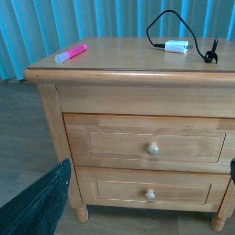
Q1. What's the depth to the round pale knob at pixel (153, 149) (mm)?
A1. Somewhere near 391 millimeters.

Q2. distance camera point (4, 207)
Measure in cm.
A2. About 6.7 centimeters.

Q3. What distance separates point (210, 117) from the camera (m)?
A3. Approximately 0.357 meters.

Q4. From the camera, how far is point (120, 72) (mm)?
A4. About 327 millimeters from the camera.

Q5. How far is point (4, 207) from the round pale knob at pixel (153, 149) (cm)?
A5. Estimated: 34.4 centimeters.

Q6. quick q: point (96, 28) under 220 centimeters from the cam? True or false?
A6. true

